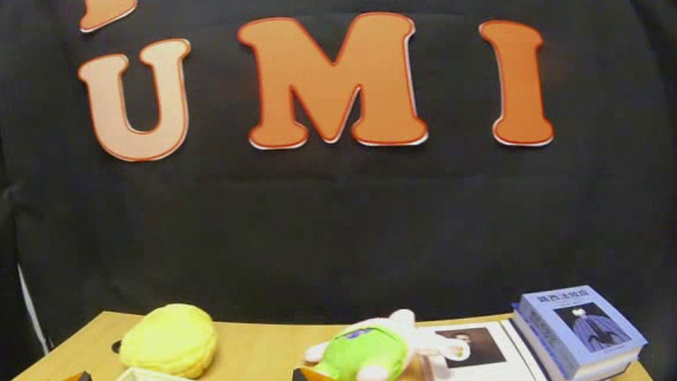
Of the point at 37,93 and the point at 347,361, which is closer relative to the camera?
the point at 347,361

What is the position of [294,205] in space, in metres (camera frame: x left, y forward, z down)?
(0.090, 0.804, 0.035)

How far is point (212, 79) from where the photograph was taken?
76.9 centimetres

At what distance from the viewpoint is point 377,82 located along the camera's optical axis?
768mm

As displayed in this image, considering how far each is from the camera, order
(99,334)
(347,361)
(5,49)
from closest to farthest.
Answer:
1. (347,361)
2. (99,334)
3. (5,49)

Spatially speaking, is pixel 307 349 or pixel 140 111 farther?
pixel 140 111

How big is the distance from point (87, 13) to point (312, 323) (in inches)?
41.50

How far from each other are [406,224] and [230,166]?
399 mm

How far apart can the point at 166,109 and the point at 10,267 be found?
677 mm

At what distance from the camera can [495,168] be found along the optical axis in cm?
79.3

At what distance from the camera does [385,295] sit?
82.8 centimetres

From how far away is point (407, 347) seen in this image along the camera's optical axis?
1.634 feet

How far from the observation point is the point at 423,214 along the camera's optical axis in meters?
0.81

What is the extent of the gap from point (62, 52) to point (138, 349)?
0.87 metres

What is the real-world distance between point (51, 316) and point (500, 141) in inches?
50.78

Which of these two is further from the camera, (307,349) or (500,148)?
(500,148)

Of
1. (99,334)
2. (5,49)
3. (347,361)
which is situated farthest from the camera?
(5,49)

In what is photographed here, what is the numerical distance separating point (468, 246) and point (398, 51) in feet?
1.57

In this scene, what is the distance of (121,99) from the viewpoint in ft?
2.55

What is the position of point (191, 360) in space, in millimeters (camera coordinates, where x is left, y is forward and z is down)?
(197, 482, 287)

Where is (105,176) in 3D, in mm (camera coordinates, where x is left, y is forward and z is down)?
(554, 808, -46)

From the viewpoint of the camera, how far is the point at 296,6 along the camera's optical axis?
746 millimetres

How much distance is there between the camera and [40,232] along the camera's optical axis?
792mm
